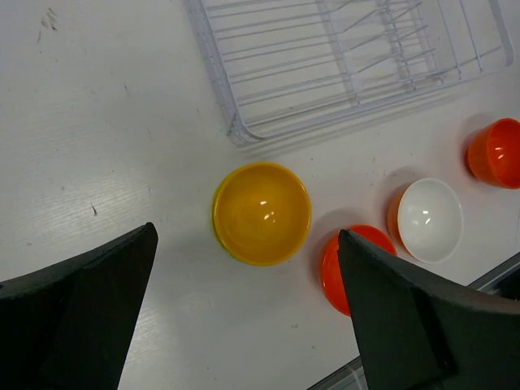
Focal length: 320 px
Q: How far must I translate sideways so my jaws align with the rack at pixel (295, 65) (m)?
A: 0.052 m to the right
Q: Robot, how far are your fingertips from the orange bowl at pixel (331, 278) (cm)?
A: 28.4 cm
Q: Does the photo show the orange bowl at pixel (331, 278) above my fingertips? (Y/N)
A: N
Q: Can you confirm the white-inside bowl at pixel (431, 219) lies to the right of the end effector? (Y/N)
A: Y
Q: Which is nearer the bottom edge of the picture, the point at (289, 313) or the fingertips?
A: the point at (289, 313)
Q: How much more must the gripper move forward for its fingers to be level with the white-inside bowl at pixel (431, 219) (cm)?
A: 20.0 cm
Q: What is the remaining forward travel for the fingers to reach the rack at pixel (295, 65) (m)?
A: 0.343 m
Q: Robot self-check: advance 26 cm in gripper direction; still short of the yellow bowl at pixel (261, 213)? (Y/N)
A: N
